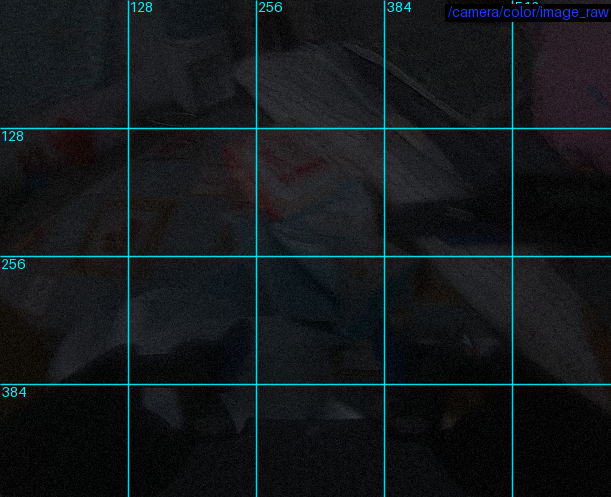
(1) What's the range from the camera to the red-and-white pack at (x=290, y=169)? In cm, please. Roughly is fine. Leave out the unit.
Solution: 36
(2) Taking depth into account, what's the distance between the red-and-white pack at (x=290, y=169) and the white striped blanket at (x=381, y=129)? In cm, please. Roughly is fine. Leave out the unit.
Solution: 11
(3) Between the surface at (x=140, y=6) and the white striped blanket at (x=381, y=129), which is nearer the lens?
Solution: white striped blanket at (x=381, y=129)
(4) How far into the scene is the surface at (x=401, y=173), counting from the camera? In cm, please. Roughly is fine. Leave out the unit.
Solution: 33
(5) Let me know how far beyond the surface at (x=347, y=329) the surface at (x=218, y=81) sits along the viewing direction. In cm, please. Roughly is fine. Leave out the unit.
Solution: 116
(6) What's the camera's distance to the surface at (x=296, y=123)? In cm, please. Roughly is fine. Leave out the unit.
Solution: 40
